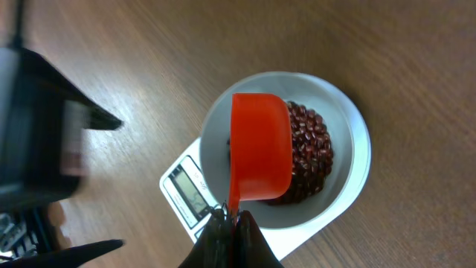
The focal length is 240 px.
To grasp the scoop, the gripper must open about 3 centimetres.
Taking its longest dimension, the scoop measures about 5 centimetres.
